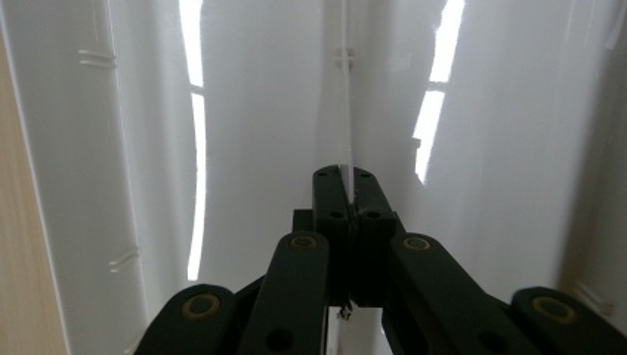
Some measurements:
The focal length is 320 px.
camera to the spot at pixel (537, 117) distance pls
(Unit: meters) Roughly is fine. Around 0.14 meters
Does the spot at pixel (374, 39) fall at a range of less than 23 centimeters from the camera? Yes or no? Yes
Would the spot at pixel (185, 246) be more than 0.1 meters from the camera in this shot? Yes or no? Yes
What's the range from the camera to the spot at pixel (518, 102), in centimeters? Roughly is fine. Around 14 centimeters
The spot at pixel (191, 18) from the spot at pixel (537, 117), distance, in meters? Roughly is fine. Around 0.17 meters
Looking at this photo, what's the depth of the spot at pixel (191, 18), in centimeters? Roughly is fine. Around 16 centimeters
